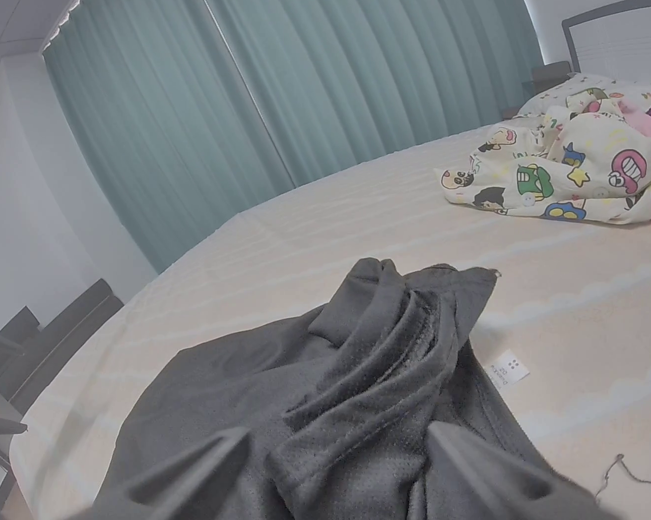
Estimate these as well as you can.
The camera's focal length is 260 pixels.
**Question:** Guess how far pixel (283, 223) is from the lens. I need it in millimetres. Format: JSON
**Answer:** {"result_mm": 667}

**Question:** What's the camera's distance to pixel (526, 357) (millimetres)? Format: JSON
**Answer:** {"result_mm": 115}

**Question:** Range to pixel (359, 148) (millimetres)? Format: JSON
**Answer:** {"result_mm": 1494}

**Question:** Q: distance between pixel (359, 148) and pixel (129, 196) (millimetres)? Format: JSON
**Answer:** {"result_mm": 1874}

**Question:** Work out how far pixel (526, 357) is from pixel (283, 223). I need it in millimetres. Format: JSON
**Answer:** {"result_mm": 613}

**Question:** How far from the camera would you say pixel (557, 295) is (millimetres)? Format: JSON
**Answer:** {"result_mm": 140}

